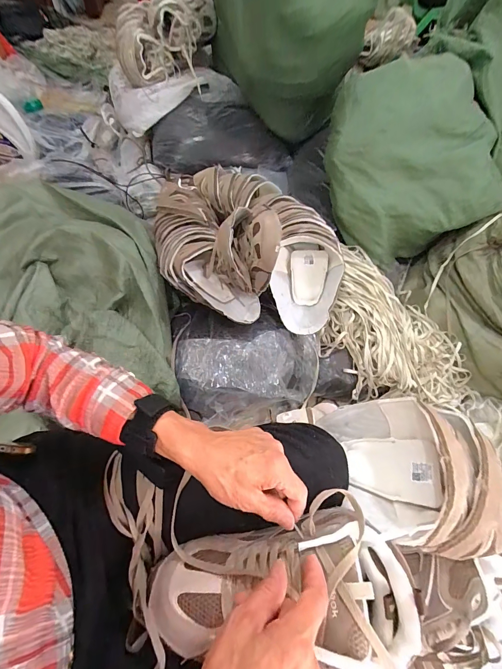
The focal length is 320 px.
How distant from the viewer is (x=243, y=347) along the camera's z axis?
708 millimetres

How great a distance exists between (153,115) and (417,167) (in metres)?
0.838

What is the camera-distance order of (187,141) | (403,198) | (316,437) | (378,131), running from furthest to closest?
1. (187,141)
2. (403,198)
3. (378,131)
4. (316,437)

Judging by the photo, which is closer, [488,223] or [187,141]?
[488,223]

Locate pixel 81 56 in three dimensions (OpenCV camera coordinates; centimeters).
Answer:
(-80.3, -131.6, 150.4)

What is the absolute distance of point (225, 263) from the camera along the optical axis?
27.14 inches

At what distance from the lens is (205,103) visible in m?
1.040

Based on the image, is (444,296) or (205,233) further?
(444,296)

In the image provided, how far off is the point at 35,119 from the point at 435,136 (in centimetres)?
139.2

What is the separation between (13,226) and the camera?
2.548 ft

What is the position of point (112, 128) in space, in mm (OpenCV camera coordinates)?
(-490, -726, 1119)

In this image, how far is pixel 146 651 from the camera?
1.032ft

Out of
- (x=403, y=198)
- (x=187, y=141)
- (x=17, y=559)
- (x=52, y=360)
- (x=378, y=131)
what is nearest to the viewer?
(x=17, y=559)

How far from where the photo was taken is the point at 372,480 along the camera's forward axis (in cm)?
42.4

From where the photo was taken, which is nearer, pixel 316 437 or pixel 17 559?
pixel 17 559

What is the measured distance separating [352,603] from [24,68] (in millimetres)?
1705

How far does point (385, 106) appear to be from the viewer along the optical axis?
714 millimetres

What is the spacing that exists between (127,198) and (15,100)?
28.04 inches

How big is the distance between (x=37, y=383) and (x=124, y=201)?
0.863 metres

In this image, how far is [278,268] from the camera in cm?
75.8

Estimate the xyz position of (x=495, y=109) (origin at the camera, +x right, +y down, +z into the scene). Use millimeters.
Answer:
(646, -596, 840)

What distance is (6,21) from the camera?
4.989 ft

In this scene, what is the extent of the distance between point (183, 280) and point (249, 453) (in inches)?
18.41
